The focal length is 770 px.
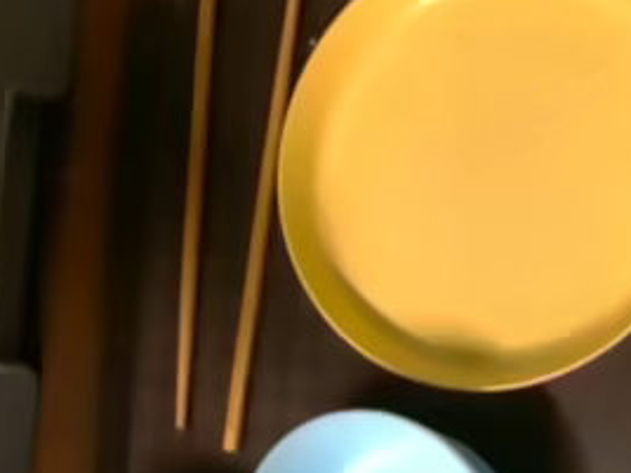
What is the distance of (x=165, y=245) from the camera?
412mm

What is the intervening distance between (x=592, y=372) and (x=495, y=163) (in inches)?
3.77

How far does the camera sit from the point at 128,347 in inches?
16.40

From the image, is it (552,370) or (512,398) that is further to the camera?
(512,398)

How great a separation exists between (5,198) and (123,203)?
64mm

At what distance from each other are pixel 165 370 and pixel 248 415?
0.184 ft

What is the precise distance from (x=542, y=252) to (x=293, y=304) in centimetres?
12.2

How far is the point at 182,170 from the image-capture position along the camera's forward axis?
41.3 cm

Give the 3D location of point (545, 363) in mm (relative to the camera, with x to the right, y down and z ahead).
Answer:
(90, 49, 286)

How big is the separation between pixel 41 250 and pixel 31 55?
106 millimetres

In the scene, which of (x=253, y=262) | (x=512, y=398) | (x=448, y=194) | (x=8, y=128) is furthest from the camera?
(x=8, y=128)

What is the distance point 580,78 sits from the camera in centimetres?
30.1

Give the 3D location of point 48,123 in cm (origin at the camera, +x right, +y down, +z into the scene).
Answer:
(-14.6, -6.2, 46.5)

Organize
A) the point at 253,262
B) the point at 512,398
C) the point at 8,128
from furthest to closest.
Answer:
the point at 8,128, the point at 253,262, the point at 512,398

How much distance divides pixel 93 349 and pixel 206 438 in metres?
0.09

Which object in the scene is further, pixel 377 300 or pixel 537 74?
pixel 377 300

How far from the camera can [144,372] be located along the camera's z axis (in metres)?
0.41

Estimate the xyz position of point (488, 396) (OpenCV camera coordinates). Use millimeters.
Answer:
(71, 66, 305)

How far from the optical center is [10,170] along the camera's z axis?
44.7 cm

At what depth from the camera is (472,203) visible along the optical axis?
0.32 meters

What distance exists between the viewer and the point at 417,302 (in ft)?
1.07

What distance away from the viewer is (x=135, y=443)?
15.99 inches

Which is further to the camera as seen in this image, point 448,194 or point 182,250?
point 182,250
